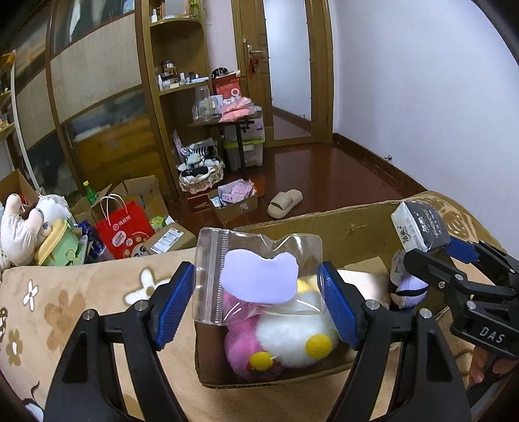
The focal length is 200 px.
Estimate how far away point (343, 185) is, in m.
1.320
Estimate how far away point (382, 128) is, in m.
1.269
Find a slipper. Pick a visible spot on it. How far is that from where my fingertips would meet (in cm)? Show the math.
Where the fingertips would meet: at (256, 264), depth ≈ 13.1 cm
Slipper: at (285, 202), depth ≈ 103.2 cm
Forward = object depth - fingertip depth = 103.2 - 13.1 = 90.1 cm
Right of the fingertips ≈ 15.3 cm
Down from the fingertips ≈ -8.5 cm
Distance = √(forward² + right² + down²) = √(90.1² + 15.3² + (-8.5)²) = 91.8 cm
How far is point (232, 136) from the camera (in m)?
1.345
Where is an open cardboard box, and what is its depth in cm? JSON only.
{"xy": [324, 227], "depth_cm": 21.2}
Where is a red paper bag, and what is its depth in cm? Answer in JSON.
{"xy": [125, 227], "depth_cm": 71.1}
